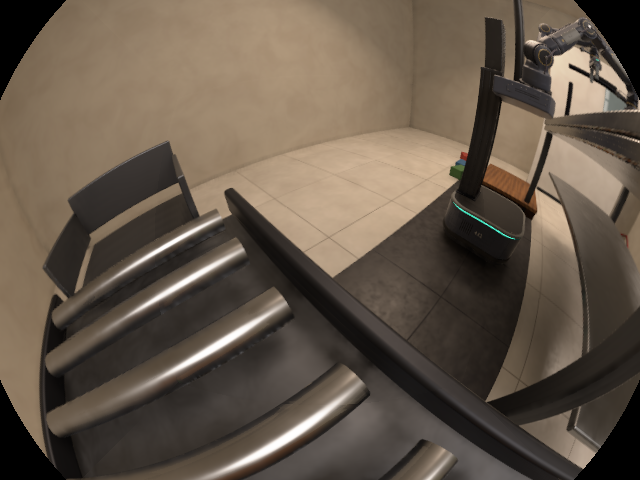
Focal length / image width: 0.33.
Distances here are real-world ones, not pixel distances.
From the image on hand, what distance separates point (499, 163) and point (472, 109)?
107.4 cm

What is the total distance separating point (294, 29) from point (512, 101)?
222.9 cm

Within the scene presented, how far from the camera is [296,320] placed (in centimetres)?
26.3

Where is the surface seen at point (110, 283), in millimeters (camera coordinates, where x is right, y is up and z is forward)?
(-356, -74, 225)

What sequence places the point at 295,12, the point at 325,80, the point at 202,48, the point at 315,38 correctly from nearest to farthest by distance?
1. the point at 202,48
2. the point at 295,12
3. the point at 315,38
4. the point at 325,80

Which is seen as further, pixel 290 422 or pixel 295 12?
pixel 295 12

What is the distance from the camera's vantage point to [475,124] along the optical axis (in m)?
0.735

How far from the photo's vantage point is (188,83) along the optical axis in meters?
1.242

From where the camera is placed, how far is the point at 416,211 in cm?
131.4

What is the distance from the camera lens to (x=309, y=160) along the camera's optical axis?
2089 mm

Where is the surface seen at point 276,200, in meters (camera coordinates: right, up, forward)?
(-0.315, 0.286, 1.485)

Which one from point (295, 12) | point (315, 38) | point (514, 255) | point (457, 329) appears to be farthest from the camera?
point (315, 38)

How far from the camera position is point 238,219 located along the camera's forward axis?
0.405 meters

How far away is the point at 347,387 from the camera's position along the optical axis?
0.442 feet

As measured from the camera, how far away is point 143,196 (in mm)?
437

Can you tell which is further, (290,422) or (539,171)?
(539,171)

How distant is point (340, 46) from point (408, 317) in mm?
3011

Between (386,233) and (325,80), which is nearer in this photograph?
(386,233)

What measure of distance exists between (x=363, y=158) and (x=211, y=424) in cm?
229.6

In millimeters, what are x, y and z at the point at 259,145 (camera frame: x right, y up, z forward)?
(-661, 1032, 2078)

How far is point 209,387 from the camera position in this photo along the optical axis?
187 millimetres

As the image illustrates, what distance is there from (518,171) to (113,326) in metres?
4.176

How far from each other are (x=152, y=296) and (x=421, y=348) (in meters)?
0.809
